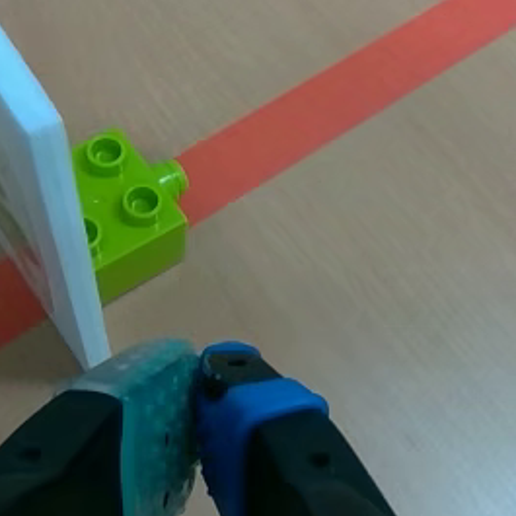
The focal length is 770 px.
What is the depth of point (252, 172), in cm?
21.6
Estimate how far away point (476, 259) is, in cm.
21.2
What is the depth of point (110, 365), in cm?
11.7
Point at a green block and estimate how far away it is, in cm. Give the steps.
Pixel: (135, 221)
Edges: (122, 130), (149, 280)
Size in pixels = √((149 - 122)² + (280 - 130)²) = 152 px
Real size ≈ 3.8 cm
Distance = focal length · real size / size in pixels = 770 · 3.8 / 152 = 19.2 cm
